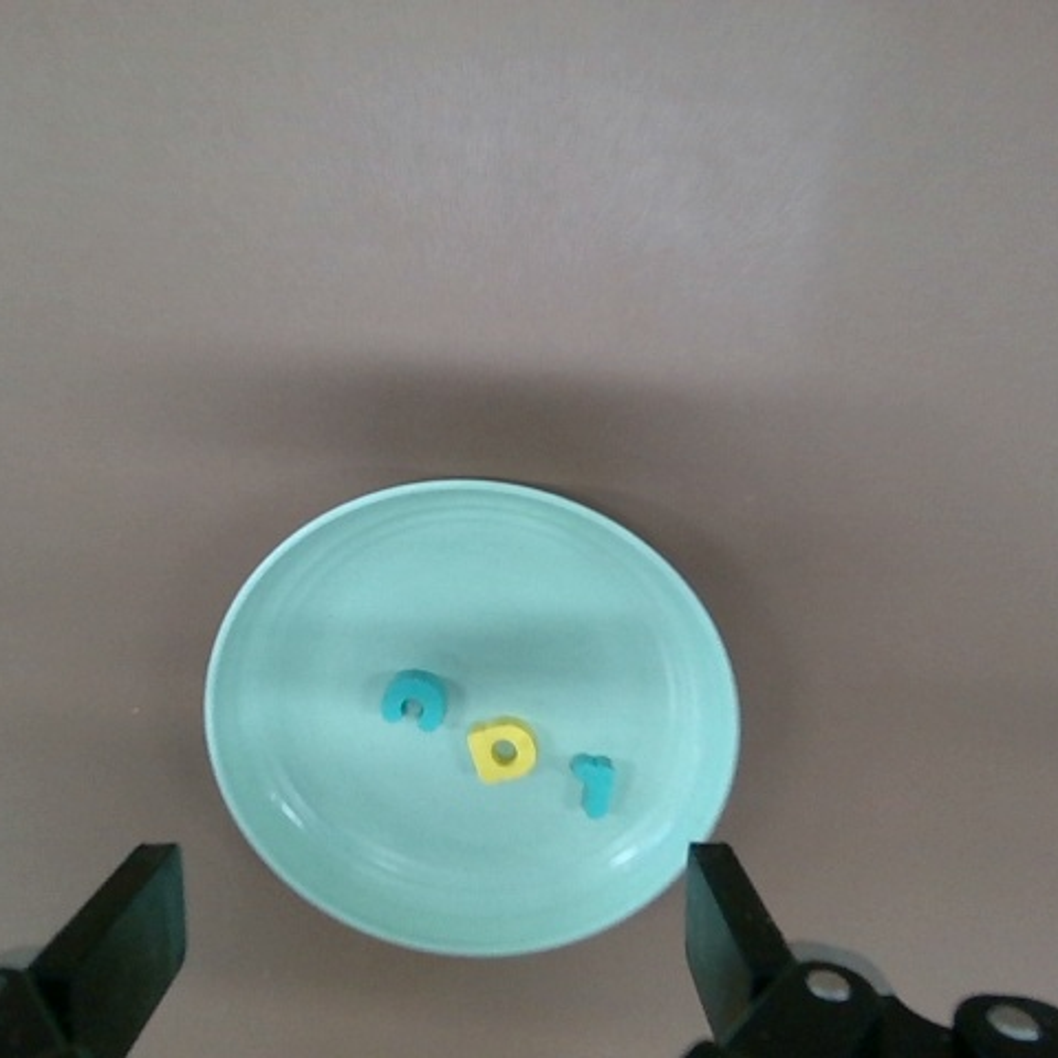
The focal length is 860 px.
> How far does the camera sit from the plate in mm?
324 millimeters
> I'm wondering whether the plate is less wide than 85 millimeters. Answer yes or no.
no
